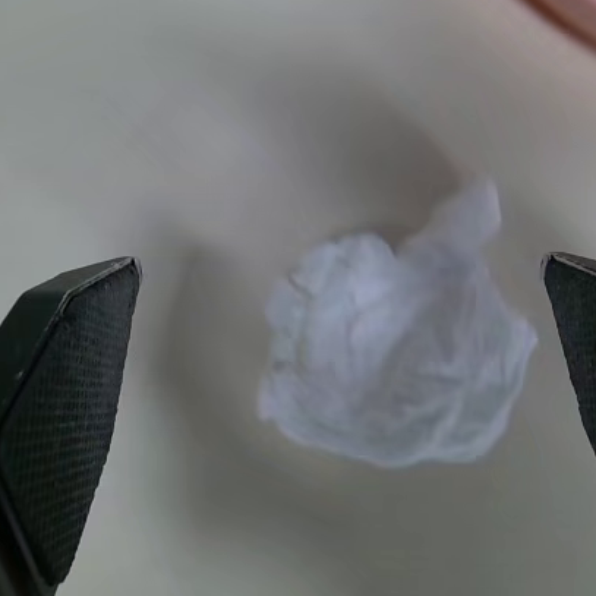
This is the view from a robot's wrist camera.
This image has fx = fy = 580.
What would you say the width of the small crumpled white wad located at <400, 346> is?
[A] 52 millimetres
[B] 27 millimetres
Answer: [A]
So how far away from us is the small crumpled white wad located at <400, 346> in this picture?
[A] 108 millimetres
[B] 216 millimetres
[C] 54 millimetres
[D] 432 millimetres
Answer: [A]
